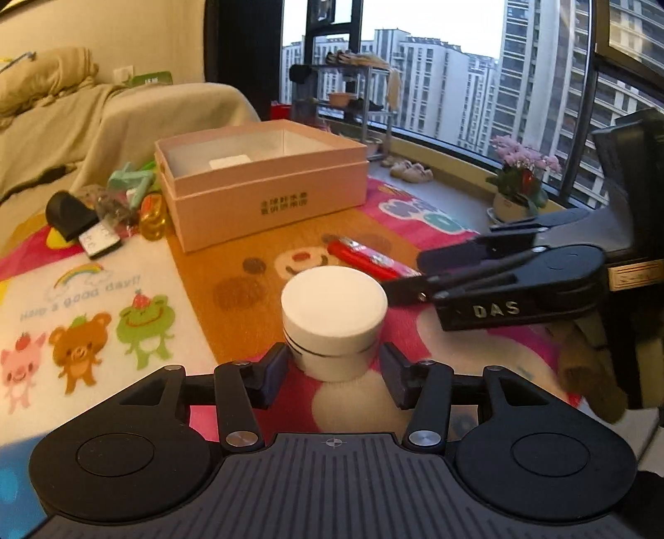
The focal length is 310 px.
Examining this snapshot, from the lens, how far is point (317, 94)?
2605 millimetres

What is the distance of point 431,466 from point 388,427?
0.098 meters

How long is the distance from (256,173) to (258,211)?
3.6cm

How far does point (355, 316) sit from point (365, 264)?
0.101 meters

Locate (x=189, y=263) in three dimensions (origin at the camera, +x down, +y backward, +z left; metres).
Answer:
(-0.008, -0.241, 0.119)

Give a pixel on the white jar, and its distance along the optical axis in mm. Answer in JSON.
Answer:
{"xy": [334, 319], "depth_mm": 139}

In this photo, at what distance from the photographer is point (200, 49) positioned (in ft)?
2.058

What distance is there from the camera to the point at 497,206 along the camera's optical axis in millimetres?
1572

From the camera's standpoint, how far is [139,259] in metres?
0.243

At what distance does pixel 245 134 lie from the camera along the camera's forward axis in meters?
0.407

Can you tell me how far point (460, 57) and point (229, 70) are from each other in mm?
1959

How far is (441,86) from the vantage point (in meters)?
2.042

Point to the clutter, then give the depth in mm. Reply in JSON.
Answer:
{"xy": [128, 193], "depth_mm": 310}

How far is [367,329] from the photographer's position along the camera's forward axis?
0.135 m

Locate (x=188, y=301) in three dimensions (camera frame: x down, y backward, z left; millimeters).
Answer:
(20, -207, 103)

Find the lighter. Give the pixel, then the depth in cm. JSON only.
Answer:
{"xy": [365, 258], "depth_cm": 24.0}

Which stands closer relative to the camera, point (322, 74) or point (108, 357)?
point (108, 357)

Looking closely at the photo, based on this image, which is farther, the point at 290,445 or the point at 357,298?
the point at 357,298

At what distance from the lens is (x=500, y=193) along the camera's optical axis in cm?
155.5

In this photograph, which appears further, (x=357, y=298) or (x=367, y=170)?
(x=367, y=170)
